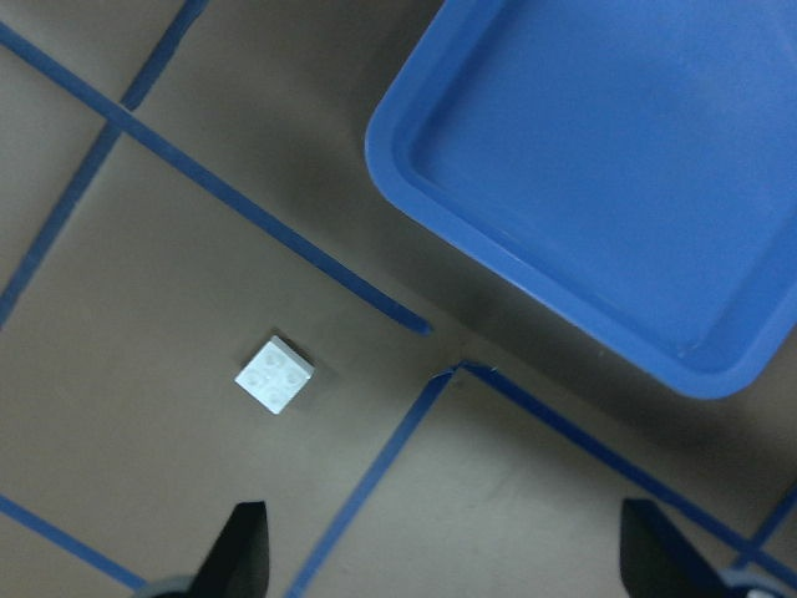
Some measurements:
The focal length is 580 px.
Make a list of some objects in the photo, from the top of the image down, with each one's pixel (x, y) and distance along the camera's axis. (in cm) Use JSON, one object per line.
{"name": "blue plastic tray", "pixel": [630, 167], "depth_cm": 34.7}
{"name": "white cube", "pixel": [277, 373], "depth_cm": 34.2}

